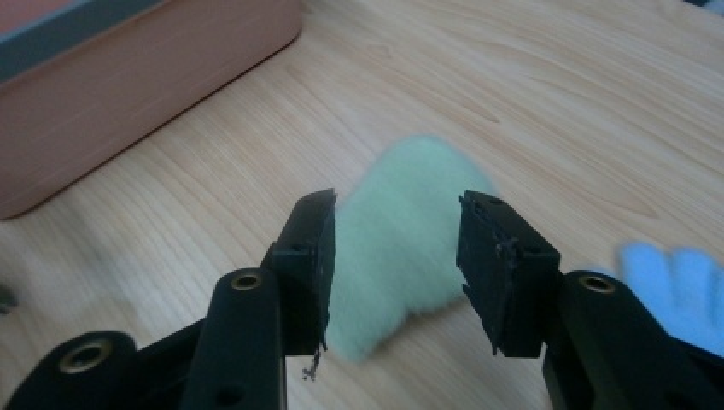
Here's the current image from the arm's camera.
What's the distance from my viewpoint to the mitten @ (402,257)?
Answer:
Looks like 17 cm.
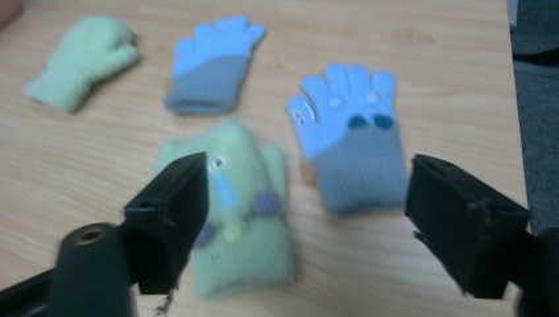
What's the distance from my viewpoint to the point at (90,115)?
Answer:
Looks like 25 cm.
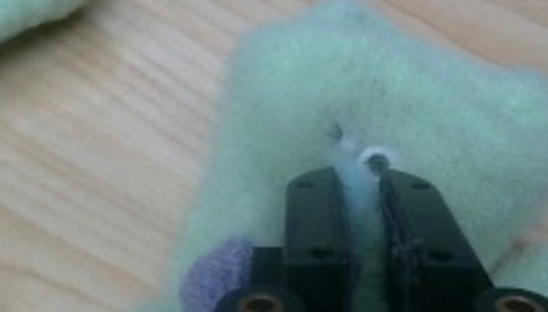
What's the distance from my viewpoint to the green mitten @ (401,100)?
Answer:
Looks like 10 cm.
